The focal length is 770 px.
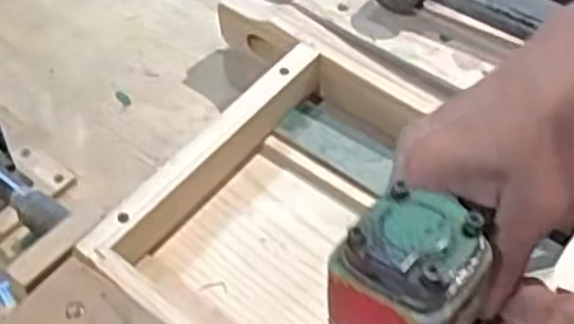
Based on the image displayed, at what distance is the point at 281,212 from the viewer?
0.621 m

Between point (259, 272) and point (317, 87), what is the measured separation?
0.636ft

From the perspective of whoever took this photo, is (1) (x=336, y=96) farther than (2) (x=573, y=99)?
Yes

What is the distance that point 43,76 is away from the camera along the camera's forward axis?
0.733 m

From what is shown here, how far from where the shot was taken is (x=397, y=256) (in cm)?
32.3

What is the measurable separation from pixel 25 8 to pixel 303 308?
0.454 meters

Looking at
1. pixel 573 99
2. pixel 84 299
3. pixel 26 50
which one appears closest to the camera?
pixel 573 99

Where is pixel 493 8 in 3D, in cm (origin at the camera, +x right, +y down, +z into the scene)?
(17.4, -12.9, 65.0)

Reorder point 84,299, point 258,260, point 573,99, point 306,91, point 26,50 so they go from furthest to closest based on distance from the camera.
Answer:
point 26,50 > point 306,91 > point 258,260 > point 84,299 > point 573,99

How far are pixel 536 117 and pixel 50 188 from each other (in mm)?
427

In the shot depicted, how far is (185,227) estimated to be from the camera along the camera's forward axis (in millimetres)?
613

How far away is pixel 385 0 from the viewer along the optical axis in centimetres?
68.1

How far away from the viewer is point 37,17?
0.790m

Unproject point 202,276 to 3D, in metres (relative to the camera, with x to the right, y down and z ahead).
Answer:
(-0.065, 0.087, 0.583)

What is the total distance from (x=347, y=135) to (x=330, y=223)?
87mm

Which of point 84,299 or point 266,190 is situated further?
point 266,190

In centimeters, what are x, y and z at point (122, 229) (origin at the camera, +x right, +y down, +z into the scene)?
(-11.7, 4.8, 54.3)

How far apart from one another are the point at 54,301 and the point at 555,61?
1.128ft

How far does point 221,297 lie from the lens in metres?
0.573

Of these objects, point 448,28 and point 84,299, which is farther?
point 448,28

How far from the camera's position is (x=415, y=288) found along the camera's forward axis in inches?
12.49

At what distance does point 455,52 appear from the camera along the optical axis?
0.665 m

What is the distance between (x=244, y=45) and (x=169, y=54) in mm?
81
